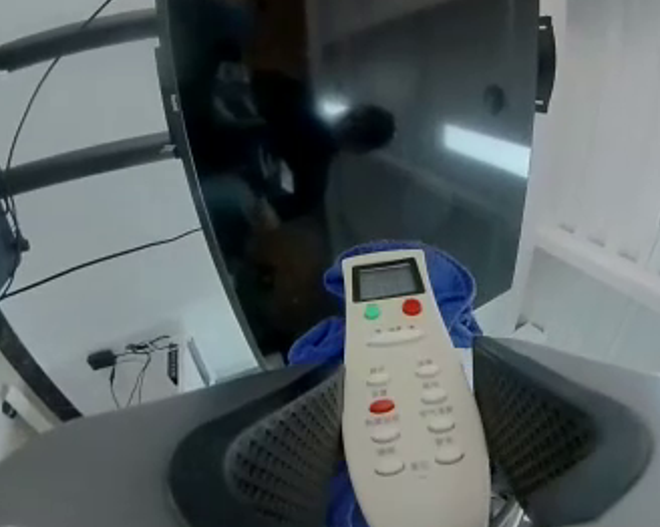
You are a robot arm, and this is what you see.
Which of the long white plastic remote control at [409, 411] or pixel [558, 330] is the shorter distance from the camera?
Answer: the long white plastic remote control at [409, 411]
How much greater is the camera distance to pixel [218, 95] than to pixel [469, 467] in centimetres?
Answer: 29.5 cm
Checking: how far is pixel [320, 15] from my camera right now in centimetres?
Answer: 34.3 cm
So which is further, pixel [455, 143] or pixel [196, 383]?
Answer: pixel [196, 383]
